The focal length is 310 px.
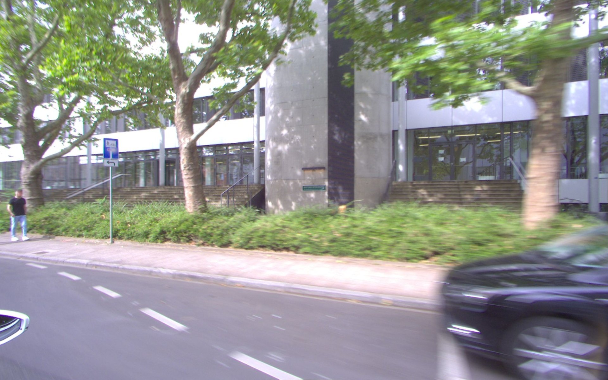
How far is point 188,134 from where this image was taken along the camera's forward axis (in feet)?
31.0

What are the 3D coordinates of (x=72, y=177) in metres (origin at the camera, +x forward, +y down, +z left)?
(37.64, -2.13, 28.06)

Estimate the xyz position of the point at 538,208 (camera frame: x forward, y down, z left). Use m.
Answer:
(6.29, 0.25, -4.74)

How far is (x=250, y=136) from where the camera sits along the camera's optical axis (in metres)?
23.1

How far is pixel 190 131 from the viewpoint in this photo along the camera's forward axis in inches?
376

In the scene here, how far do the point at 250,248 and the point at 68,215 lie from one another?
9.28 meters

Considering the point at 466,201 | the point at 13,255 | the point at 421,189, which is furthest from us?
the point at 421,189

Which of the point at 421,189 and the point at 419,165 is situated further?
the point at 419,165

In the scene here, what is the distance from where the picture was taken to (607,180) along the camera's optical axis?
1531cm

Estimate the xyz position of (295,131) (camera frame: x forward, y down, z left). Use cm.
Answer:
(1641, -327, 47)

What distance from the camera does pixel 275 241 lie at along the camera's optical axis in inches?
312

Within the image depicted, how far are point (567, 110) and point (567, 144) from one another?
633 millimetres

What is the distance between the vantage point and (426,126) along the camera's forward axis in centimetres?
1847

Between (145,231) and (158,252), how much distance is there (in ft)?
5.45

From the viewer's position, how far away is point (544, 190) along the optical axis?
621 cm

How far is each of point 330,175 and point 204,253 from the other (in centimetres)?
877

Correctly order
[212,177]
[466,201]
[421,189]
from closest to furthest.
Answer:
[466,201] < [421,189] < [212,177]

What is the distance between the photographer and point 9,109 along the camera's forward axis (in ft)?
42.3

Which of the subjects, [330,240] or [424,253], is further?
[330,240]

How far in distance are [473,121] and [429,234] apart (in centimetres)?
1338

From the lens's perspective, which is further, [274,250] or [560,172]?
[274,250]

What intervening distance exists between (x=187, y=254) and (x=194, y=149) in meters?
3.17

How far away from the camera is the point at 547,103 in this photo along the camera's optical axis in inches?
237
